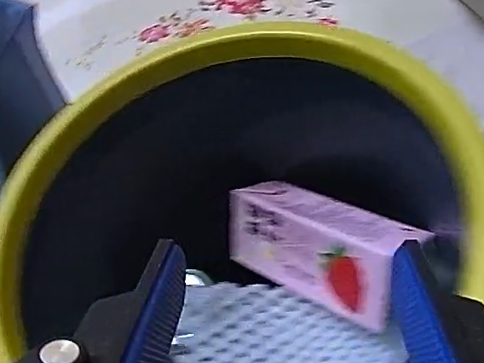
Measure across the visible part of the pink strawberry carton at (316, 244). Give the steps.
Real size ≈ 5.9 cm
Edges: (293, 291), (338, 201)
Apparent size = √((338 - 293)² + (291 - 201)²) = 101 px
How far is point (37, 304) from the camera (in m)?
0.23
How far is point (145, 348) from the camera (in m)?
0.08
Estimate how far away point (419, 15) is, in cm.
96.4
